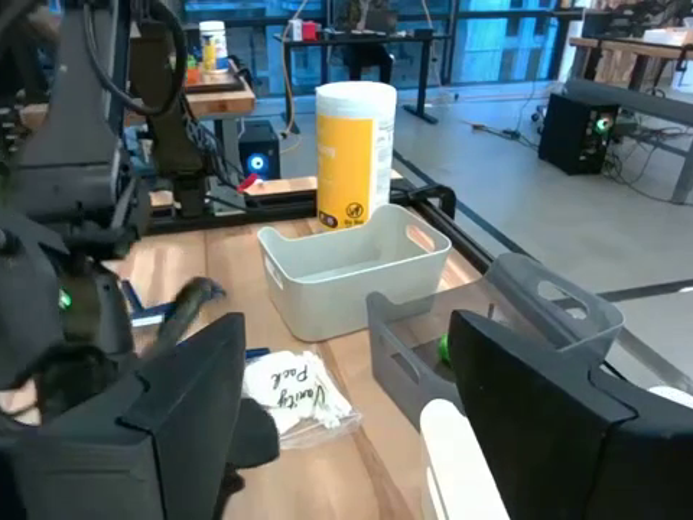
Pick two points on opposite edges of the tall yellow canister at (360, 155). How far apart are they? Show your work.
Actual size ≈ 10.0 cm
Endpoints: (318, 155), (391, 155)
Size in the image = 391 - 318 = 73 px
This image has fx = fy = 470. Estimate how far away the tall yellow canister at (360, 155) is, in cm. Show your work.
Depth = focal length × actual size / size in the image = 470 × 10.0 / 73 = 64.4 cm
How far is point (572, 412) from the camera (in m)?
0.07
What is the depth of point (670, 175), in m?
3.29
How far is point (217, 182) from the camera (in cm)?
79.5
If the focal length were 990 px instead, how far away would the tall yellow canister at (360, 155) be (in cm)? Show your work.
Depth = focal length × actual size / size in the image = 990 × 10.0 / 73 = 135.6 cm
